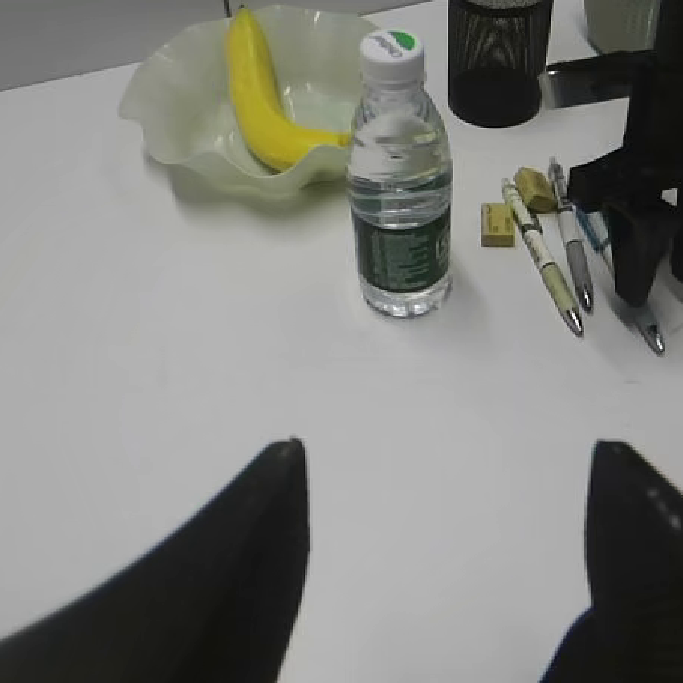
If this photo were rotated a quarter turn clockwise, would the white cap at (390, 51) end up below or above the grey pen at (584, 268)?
above

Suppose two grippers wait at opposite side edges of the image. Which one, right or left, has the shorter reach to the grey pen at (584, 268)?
right

